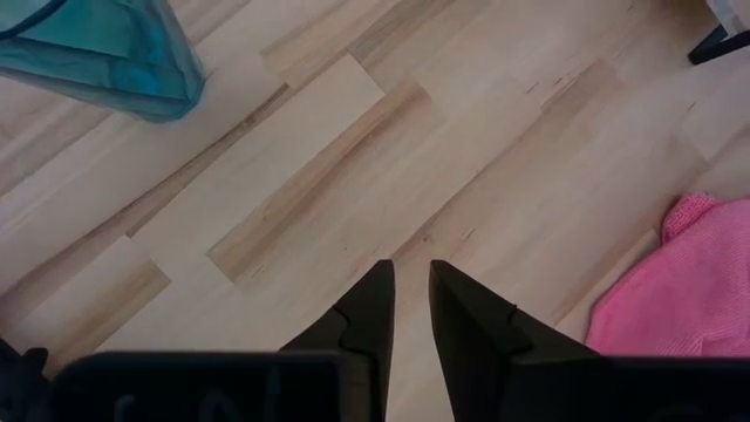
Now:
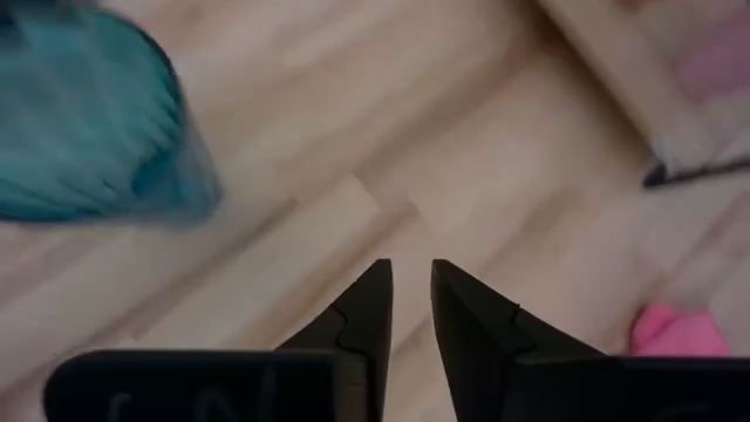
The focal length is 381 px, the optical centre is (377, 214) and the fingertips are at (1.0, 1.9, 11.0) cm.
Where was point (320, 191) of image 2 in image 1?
[314, 74]
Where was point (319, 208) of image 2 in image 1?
[313, 93]
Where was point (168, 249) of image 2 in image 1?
[152, 145]
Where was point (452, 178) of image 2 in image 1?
[465, 55]
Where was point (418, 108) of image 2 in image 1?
out of view
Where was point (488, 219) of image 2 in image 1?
[505, 101]
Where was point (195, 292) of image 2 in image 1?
[186, 189]
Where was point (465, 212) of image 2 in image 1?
[480, 94]
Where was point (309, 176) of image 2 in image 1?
[301, 57]
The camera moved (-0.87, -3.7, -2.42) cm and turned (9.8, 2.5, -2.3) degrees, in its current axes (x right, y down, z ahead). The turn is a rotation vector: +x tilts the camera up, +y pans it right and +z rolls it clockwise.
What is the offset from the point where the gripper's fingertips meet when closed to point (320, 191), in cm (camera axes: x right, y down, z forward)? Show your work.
In image 1: (314, 74)
Lens distortion: small
Without the rotation = (314, 74) rotated by (-9.8, -2.5, 2.3) degrees = (304, 141)
Disparity in y = 141 - 191 = -50 px
Pixels from centre = 141 - 214 = -73 px
Depth = (focal length * move down - pixels from centre * move ahead) / disparity = (381 * (-3.7) - (-73) * (-2.42)) / (-50) = (-1409.7 - 176.66) / (-50) = -1586.36 / (-50) = 31.7 cm
Right of the camera = (x - centre x) * depth / focal length = (320 - 377) * 31.7 / 381 = -4.7 cm
Down from the camera = (y - centre y) * depth / focal length = (191 - 214) * 31.7 / 381 = -1.9 cm
From the fingertips = (right, down, depth) - fingertips = (-4.7, -1.9, 31.7) - (1.0, 1.9, 11.0) = (-5.7, -3.8, 20.7) cm
Is that point where the fingertips would close? no
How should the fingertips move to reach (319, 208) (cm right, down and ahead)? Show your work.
In image 1: (313, 93)
Lens distortion: small
Without the rotation = (313, 93) rotated by (-9.8, -2.5, 2.3) degrees = (302, 158)
Disparity in y = 158 - 208 = -50 px
Pixels from centre = 158 - 214 = -56 px
Depth = (focal length * move down - pixels from centre * move ahead) / disparity = (381 * (-3.7) - (-56) * (-2.42)) / (-50) = (-1409.7 - 135.52) / (-50) = -1545.22 / (-50) = 30.9 cm
Right of the camera = (x - centre x) * depth / focal length = (319 - 377) * 30.9 / 381 = -4.7 cm
Down from the camera = (y - centre y) * depth / focal length = (208 - 214) * 30.9 / 381 = -0.5 cm
From the fingertips = (right, down, depth) - fingertips = (-4.7, -0.5, 30.9) - (1.0, 1.9, 11.0) = (-5.7, -2.4, 19.9) cm
Is that point where the fingertips would close? no
